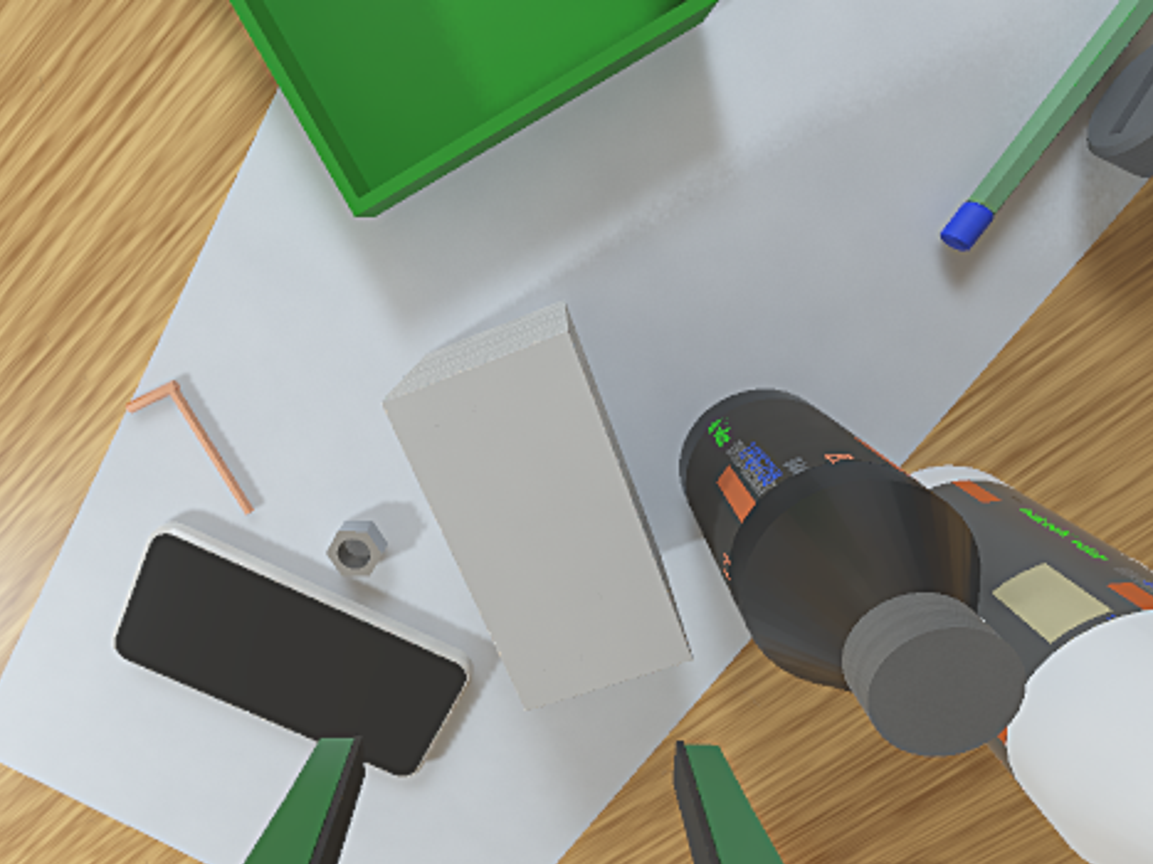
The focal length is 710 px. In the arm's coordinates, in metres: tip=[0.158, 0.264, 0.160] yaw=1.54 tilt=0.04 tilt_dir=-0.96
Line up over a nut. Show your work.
Nut: at (351, 561)
Where the gripper would land: (533, 530)
Offset right in the picture ≈ -0.074 m
Offset up in the picture ≈ -0.045 m
Picture right, in the arm's axes = (cos(yaw), sin(yaw)) = (cos(1.54), sin(1.54)) = (0.031, 1.000)
Picture up, in the arm's axes = (-sin(yaw), cos(yaw)) = (-1.000, 0.031)
Move = offset right · picture right + offset up · picture up = -0.074 · (0.031, 1.000) + (-0.045) · (-1.000, 0.031) = (0.043, -0.075) m
New position = tip + move = (0.158, 0.264) + (0.043, -0.075) = (0.201, 0.189) m
Length of the move = √(0.043² + (-0.075)²) = 0.086 m
Already lined up (within 0.02 m)? 0.086 ≥ 0.02, so no
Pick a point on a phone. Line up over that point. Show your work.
Phone: at (287, 650)
Where the gripper would land: (533, 530)
Offset right in the picture ≈ -0.101 m
Offset up in the picture ≈ -0.085 m
Picture right, in the arm's axes = (cos(yaw), sin(yaw)) = (cos(1.54), sin(1.54)) = (0.031, 1.000)
Picture up, in the arm's axes = (-sin(yaw), cos(yaw)) = (-1.000, 0.031)
Move = offset right · picture right + offset up · picture up = -0.101 · (0.031, 1.000) + (-0.085) · (-1.000, 0.031) = (0.082, -0.104) m
New position = tip + move = (0.158, 0.264) + (0.082, -0.104) = (0.240, 0.160) m
Length of the move = √(0.082² + (-0.104)²) = 0.132 m
Already lined up (within 0.02 m)? 0.132 ≥ 0.02, so no
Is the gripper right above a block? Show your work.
Block: at (539, 507)
Where the gripper would land: (533, 530)
Offset right in the picture ≈ 0.001 m
Offset up in the picture ≈ 0.008 m
Picture right, in the arm's axes = (cos(yaw), sin(yaw)) = (cos(1.54), sin(1.54)) = (0.031, 1.000)
Picture up, in the arm's axes = (-sin(yaw), cos(yaw)) = (-1.000, 0.031)
Move = offset right · picture right + offset up · picture up = 0.001 · (0.031, 1.000) + 0.008 · (-1.000, 0.031) = (-0.008, 0.001) m
New position = tip + move = (0.158, 0.264) + (-0.008, 0.001) = (0.150, 0.265) m
Length of the move = √((-0.008)² + 0.001²) = 0.008 m
Lined up (within 0.02 m)? 0.008 < 0.02, so yes
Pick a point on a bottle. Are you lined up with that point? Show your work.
Bottle: at (850, 571)
Where the gripper would land: (533, 530)
Offset right in the picture ≈ 0.071 m
Offset up in the picture ≈ 0.012 m, after correcting for the viewing angle (in raw pixels, the point is below the landing spot)
Picture right, in the arm's axes = (cos(yaw), sin(yaw)) = (cos(1.54), sin(1.54)) = (0.031, 1.000)
Picture up, in the arm's axes = (-sin(yaw), cos(yaw)) = (-1.000, 0.031)
Move = offset right · picture right + offset up · picture up = 0.071 · (0.031, 1.000) + 0.012 · (-1.000, 0.031) = (-0.010, 0.071) m
New position = tip + move = (0.158, 0.264) + (-0.010, 0.071) = (0.148, 0.335) m
Length of the move = √((-0.010)² + 0.071²) = 0.072 m
Lined up (within 0.02 m)? 0.072 ≥ 0.02, so no
